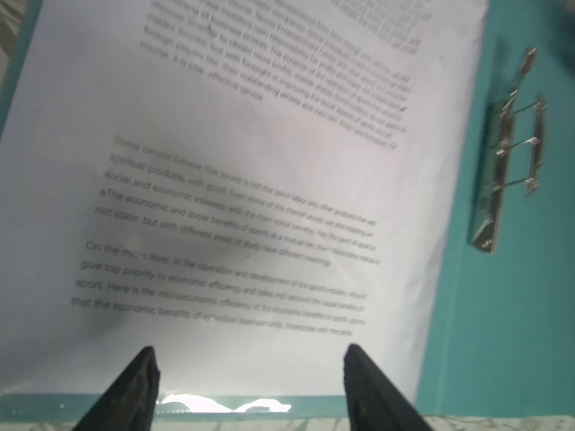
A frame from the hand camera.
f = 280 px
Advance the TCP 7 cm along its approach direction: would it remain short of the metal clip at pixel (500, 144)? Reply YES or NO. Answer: YES
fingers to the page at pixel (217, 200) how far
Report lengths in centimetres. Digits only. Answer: 6.0
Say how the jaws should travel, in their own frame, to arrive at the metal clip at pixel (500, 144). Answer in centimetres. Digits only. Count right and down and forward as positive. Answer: (18.2, -3.1, 13.4)
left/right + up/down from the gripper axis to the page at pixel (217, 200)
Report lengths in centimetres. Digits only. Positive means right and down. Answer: (-1.3, -3.2)
